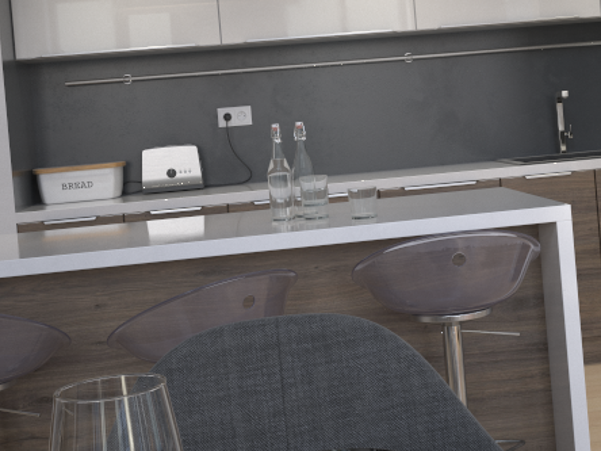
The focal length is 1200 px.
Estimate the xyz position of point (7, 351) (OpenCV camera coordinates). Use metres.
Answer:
(-0.65, 0.28, 2.82)

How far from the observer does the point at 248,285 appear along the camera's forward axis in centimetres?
280

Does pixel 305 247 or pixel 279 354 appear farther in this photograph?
pixel 305 247

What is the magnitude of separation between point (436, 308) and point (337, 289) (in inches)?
17.3

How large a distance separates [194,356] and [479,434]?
13.9 inches

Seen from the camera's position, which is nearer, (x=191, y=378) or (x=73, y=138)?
(x=191, y=378)

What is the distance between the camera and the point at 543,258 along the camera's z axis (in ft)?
10.6

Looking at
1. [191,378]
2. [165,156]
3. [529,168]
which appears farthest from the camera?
[165,156]

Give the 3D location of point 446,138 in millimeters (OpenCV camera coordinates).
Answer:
(660, -392, 5419)

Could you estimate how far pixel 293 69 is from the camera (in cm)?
535

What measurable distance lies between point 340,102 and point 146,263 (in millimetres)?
2350

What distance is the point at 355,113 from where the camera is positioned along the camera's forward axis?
5385 mm

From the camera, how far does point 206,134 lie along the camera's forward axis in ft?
17.6

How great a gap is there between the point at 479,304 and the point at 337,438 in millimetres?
1446

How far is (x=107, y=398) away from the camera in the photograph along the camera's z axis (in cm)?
69

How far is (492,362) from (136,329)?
1.01 meters

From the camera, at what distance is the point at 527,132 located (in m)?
5.43

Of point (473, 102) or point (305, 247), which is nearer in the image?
point (305, 247)

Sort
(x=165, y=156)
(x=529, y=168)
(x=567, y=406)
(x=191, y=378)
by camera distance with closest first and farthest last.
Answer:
(x=191, y=378)
(x=567, y=406)
(x=529, y=168)
(x=165, y=156)

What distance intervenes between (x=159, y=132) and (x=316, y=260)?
7.50 ft

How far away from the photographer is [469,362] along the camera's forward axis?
3262 mm

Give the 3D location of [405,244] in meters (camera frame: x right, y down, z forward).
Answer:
(0.24, 0.04, 2.80)

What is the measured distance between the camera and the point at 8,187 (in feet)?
15.6
